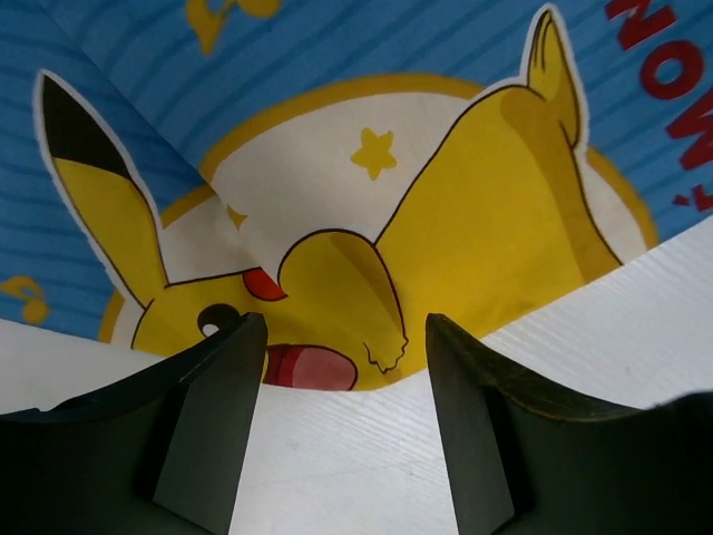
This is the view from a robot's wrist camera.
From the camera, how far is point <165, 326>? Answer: 189 mm
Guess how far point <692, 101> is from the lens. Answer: 155 mm
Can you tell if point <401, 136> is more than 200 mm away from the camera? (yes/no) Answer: no
